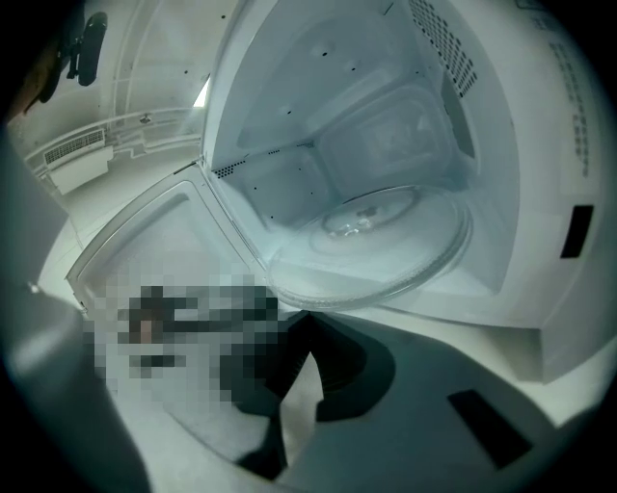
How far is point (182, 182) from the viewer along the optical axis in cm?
17.6

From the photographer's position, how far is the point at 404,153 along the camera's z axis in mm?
212

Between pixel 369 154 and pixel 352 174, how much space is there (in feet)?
0.218

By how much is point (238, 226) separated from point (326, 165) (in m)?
0.269

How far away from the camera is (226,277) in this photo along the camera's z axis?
9.15 inches

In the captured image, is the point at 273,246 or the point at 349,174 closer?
the point at 273,246

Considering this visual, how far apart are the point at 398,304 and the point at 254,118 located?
0.813 ft

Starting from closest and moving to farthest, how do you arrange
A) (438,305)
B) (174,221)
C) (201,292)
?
(438,305) → (174,221) → (201,292)

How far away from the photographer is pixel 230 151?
17.6 centimetres

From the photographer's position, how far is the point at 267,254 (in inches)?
10.30

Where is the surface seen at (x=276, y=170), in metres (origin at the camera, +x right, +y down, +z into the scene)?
(-0.069, -0.151, 0.278)

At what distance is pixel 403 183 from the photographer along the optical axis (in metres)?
0.246

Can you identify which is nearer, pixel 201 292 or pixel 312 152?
pixel 201 292

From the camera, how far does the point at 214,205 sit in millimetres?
208

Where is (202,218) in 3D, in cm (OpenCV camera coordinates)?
(-17.3, -4.2, 20.3)

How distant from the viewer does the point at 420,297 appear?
0.076 metres

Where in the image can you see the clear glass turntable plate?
(386, 246)

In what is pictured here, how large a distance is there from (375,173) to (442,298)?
289 mm
